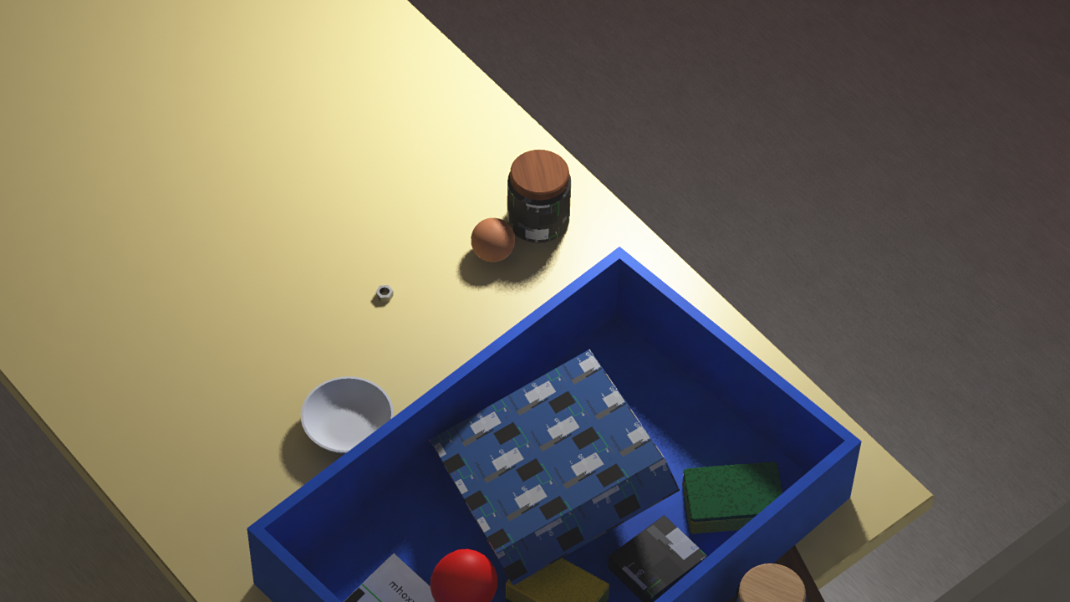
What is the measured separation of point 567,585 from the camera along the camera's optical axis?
10.316ft

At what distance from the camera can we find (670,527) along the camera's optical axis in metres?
3.209

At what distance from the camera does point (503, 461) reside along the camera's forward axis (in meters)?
3.177

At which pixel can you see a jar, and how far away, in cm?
(538,196), 343.0 cm

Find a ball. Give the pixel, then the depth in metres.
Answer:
(492, 240), 3.443 metres

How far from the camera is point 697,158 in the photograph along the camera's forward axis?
468.5 cm

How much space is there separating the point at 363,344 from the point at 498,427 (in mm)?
267

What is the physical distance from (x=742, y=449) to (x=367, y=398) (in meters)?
0.463

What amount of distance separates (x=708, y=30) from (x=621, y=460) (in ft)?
6.208

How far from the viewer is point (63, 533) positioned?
4199 millimetres

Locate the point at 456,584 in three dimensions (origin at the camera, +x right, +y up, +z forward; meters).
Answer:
(-0.088, -0.318, 3.050)

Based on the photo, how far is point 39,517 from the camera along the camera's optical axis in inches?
165.94

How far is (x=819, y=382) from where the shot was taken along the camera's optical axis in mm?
4400

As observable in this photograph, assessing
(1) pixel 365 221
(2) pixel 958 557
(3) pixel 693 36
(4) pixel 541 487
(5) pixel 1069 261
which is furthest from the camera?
(3) pixel 693 36

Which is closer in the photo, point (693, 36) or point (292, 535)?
point (292, 535)

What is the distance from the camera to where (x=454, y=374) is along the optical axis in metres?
3.229

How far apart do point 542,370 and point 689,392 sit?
184 mm

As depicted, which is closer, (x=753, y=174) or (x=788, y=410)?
(x=788, y=410)

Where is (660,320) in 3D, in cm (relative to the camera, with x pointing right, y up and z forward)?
(15.5, -2.4, 335.1)
